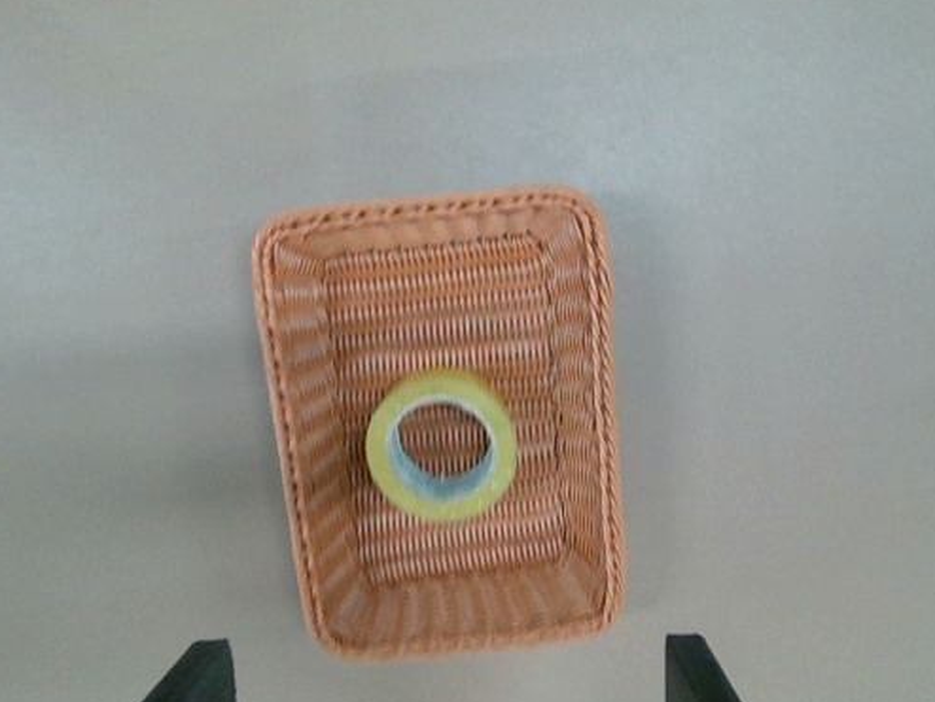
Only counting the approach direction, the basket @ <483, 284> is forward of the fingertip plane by 412mm.
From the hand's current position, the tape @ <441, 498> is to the left.
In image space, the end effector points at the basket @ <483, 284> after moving up.
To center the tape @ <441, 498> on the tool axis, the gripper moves 29mm to the left and 75mm down.
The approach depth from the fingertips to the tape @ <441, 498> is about 393mm.
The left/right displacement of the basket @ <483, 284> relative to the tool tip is 3mm to the right.
